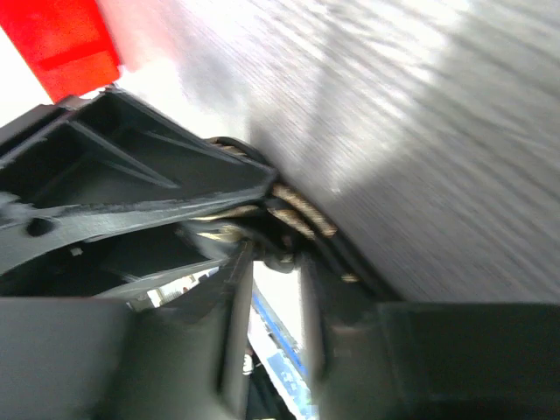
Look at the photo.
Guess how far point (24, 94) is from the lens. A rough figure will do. From the lens, point (24, 94) is about 71 cm away.
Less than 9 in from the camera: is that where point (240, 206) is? yes
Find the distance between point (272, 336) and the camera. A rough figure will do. Looking through the camera, point (272, 336) is about 40 cm away.
